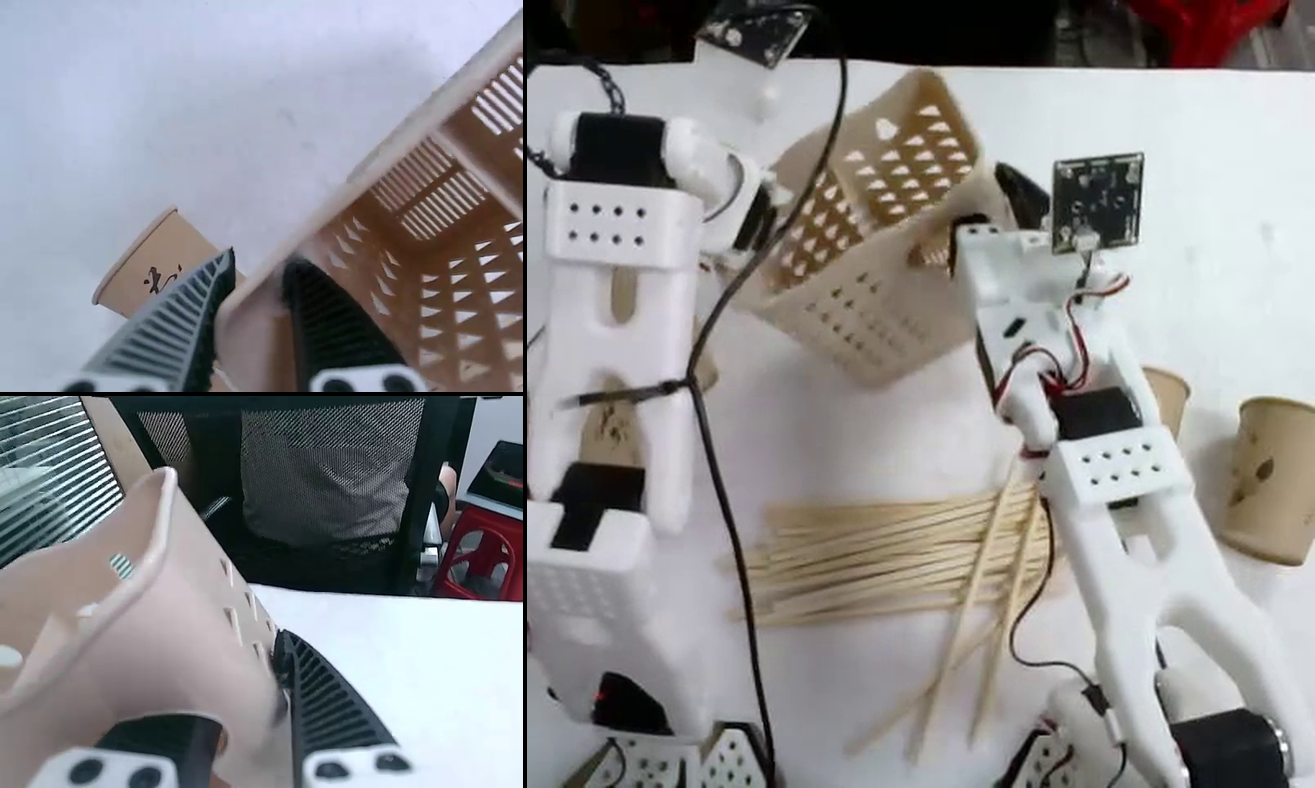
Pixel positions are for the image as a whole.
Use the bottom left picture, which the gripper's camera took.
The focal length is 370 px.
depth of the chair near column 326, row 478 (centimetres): 48.7
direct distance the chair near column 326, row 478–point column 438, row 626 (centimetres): 23.4
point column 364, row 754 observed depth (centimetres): 7.8
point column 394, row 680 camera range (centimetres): 33.0
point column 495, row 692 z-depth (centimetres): 30.6
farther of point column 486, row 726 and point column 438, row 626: point column 438, row 626
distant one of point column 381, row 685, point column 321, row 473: point column 321, row 473
